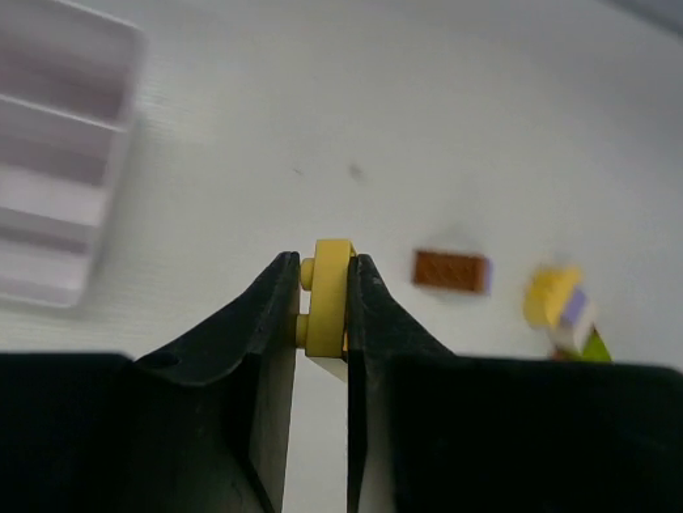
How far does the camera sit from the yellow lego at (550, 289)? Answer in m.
0.463m.

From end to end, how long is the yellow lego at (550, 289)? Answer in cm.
I make the yellow lego at (550, 289) about 6.1cm.

